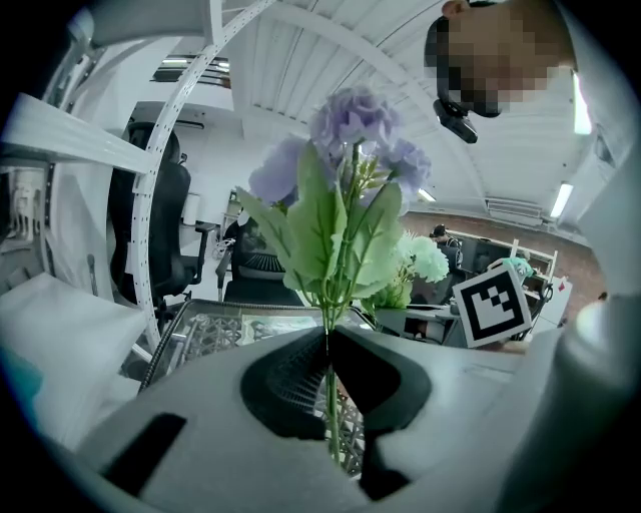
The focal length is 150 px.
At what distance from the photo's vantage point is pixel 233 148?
289.2cm

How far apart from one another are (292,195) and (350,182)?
39mm

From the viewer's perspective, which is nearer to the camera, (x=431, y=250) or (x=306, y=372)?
(x=306, y=372)

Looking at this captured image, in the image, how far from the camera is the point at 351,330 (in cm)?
9.6

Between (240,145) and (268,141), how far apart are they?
715mm

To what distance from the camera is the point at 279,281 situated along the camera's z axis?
1.13 meters

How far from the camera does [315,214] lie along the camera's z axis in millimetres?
92

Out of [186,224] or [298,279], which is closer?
[298,279]

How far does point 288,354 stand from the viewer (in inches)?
2.68

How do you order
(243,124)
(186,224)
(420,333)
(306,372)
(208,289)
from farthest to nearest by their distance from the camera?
(186,224), (243,124), (208,289), (420,333), (306,372)

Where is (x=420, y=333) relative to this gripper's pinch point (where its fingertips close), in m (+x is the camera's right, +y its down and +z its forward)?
(0.108, 0.043, 0.045)

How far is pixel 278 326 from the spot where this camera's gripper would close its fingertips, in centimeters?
33.9

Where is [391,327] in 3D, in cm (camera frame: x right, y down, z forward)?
(9.1, 10.1, 18.8)

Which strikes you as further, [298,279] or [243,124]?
[243,124]

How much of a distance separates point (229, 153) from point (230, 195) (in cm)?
104.4

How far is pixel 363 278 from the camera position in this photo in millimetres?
102

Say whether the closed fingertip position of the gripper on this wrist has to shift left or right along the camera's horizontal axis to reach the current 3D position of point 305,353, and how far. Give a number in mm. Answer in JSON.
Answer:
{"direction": "left", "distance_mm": 19}

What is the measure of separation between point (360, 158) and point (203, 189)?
422.9 cm

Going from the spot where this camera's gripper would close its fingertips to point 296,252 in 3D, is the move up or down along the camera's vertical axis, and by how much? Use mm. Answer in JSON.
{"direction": "up", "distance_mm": 54}

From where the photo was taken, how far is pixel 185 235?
2338 millimetres

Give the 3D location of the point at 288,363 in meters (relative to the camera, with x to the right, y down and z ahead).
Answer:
(-0.018, 0.054, 0.064)

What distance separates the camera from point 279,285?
1.11 metres

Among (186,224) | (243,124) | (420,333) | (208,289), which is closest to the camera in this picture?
(420,333)

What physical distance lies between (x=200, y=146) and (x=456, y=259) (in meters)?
4.84

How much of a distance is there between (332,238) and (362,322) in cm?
54.7

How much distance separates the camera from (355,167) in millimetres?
91

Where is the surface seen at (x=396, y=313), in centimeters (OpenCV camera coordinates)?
(9.5, 7.9, 18.5)
